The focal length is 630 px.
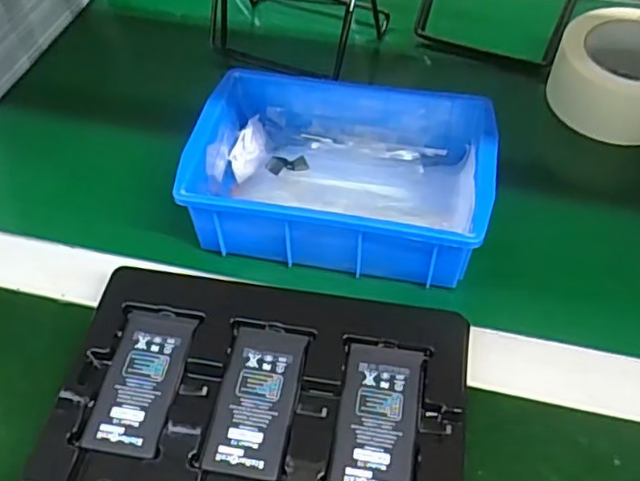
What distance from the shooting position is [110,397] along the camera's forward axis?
36.5 cm

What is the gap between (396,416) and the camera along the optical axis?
35.1 centimetres

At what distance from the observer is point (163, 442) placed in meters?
0.345

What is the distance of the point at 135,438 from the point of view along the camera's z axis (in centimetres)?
35.0

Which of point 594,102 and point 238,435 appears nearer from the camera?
point 238,435

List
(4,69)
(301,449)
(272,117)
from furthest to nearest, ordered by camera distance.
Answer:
(4,69) → (272,117) → (301,449)

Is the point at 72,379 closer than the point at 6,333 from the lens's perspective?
Yes

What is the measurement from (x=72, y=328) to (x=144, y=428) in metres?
0.104

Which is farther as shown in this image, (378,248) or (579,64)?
(579,64)

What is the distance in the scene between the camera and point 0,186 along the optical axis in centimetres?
58.6

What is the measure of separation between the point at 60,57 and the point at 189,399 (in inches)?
15.93

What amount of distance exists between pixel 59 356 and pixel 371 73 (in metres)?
0.385

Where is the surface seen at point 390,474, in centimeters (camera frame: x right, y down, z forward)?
(3.7, 12.3, 33.3)

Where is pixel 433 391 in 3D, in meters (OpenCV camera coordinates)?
(0.064, 0.086, 0.359)

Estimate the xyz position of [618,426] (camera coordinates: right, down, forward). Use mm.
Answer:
(173, 108, 367)

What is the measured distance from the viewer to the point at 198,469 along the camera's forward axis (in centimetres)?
33.7

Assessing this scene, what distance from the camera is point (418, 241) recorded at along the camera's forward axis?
0.389 metres

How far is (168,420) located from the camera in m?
0.355

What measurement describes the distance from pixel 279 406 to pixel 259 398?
0.012m

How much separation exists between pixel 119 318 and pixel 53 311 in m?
0.066

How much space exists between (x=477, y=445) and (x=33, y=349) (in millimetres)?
285

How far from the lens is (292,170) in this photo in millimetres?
461

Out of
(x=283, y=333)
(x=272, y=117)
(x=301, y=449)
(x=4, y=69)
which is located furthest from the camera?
(x=4, y=69)
